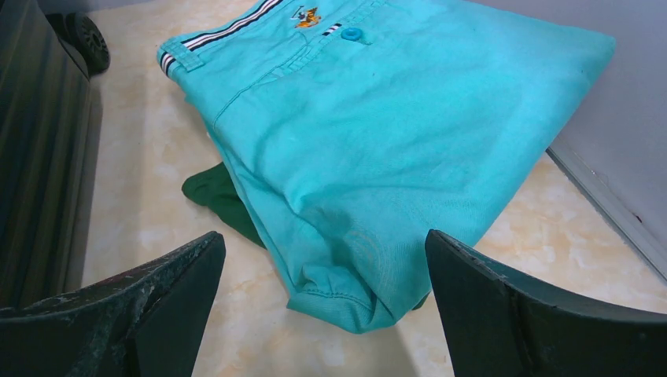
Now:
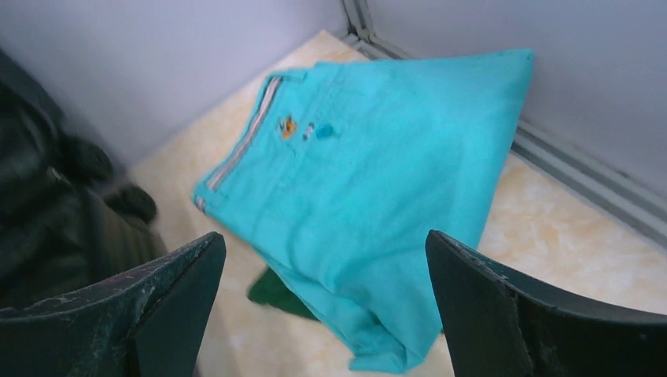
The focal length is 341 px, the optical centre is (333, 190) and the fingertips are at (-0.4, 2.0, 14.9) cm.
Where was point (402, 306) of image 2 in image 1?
[389, 247]
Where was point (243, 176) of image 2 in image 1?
[233, 48]
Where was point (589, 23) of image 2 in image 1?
out of view
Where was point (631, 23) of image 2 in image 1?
out of view
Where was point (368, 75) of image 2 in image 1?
[423, 2]
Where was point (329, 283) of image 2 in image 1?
[296, 200]
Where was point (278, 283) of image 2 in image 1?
[227, 185]
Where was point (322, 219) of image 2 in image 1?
[315, 124]
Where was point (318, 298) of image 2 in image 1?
[274, 213]
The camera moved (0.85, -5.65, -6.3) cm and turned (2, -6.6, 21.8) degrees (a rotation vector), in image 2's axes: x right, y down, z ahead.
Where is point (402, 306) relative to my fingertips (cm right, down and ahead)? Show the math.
Same point in image 1: (389, 247)
Lens distortion: small
With the camera's turn undone = (389, 247) rotated by (-2, 6.6, -21.8) degrees = (450, 228)
Disparity in y = 228 - 306 = -78 px
Pixels from centre = 228 - 190 = 38 px
Depth = (focal length * move down - pixels from centre * move ahead) / disparity = (341 * (-5.65) - 38 * (-6.3)) / (-78) = (-1926.65 - (-239.4)) / (-78) = -1687.25 / (-78) = 21.6 cm
Right of the camera = (x - centre x) * depth / focal length = (402 - 333) * 21.6 / 341 = 4.4 cm
Down from the camera = (y - centre y) * depth / focal length = (306 - 190) * 21.6 / 341 = 7.3 cm
From the fingertips = (right, down, depth) - fingertips = (4.4, 7.3, 21.6) - (-0.4, 2.0, 14.9) = (4.8, 5.3, 6.7) cm
If I closed now, would that point be between the fingertips? no
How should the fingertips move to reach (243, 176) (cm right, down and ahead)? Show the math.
Same point in image 1: (233, 48)
Lens distortion: small
With the camera's turn undone = (233, 48) rotated by (-2, 6.6, -21.8) degrees = (234, 104)
Disparity in y = 104 - 176 = -72 px
Pixels from centre = 104 - 190 = -86 px
Depth = (focal length * move down - pixels from centre * move ahead) / disparity = (341 * (-5.65) - (-86) * (-6.3)) / (-72) = (-1926.65 - 541.8) / (-72) = -2468.45 / (-72) = 34.3 cm
Right of the camera = (x - centre x) * depth / focal length = (243 - 333) * 34.3 / 341 = -9.1 cm
Down from the camera = (y - centre y) * depth / focal length = (176 - 190) * 34.3 / 341 = -1.4 cm
From the fingertips = (right, down, depth) - fingertips = (-9.1, -1.4, 34.3) - (-0.4, 2.0, 14.9) = (-8.7, -3.4, 19.4) cm
If I closed now, would that point be between the fingertips? no
